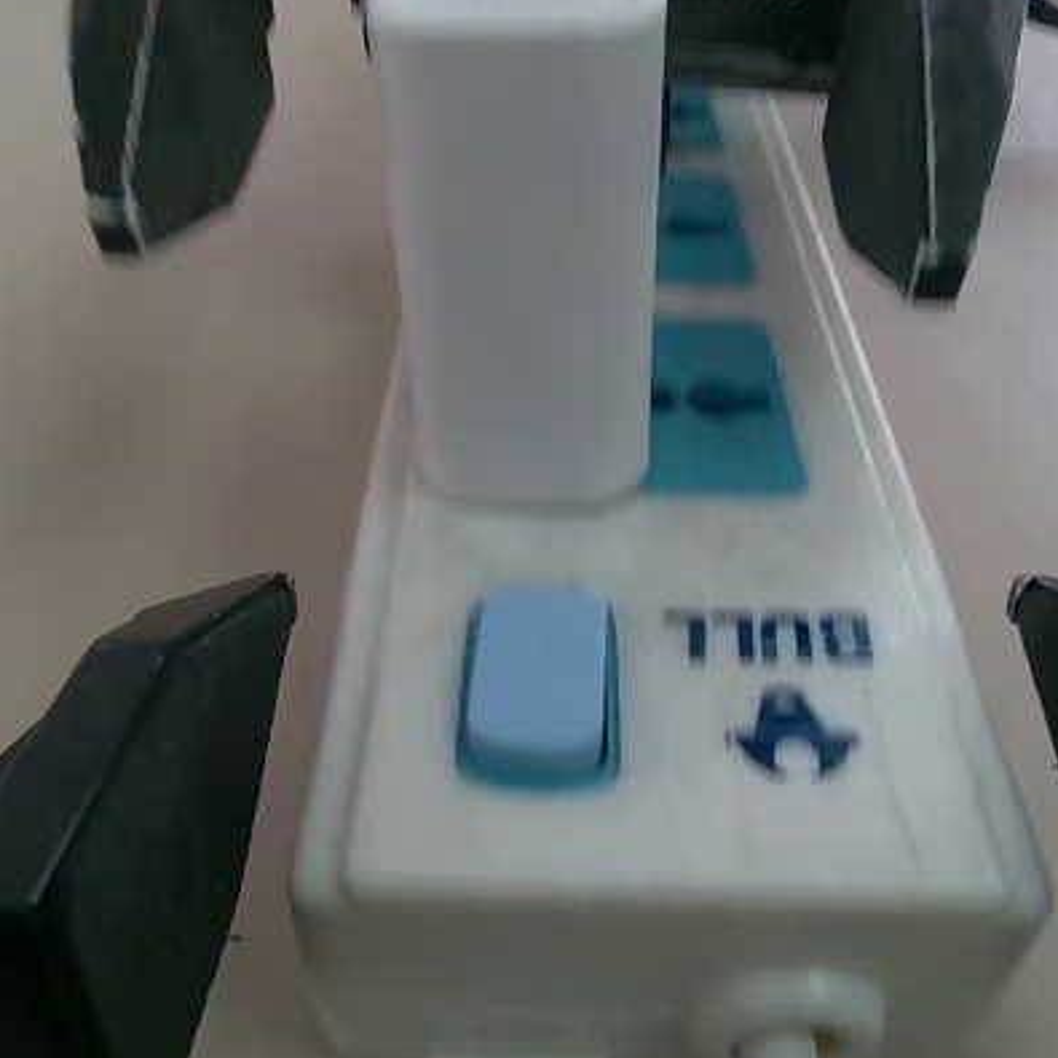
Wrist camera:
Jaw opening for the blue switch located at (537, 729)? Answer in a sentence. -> The estimated width of the blue switch located at (537, 729) is 12mm.
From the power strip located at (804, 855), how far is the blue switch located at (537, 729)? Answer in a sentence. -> Measured in 3D, the distance from the power strip located at (804, 855) to the blue switch located at (537, 729) is 22mm.
